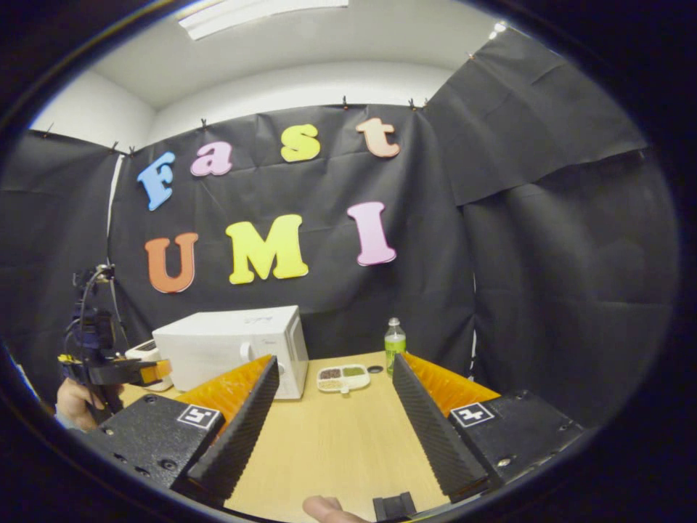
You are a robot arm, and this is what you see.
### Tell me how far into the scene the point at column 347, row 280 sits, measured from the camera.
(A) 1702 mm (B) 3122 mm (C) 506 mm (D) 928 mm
D

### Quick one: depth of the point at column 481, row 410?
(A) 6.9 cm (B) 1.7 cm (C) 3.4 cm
A

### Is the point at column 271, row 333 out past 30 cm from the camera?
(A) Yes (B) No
A

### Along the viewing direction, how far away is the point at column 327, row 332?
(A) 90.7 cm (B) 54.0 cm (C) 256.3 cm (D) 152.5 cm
A

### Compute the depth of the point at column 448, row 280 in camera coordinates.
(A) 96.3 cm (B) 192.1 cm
A

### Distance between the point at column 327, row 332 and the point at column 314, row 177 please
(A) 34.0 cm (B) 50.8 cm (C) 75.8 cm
C

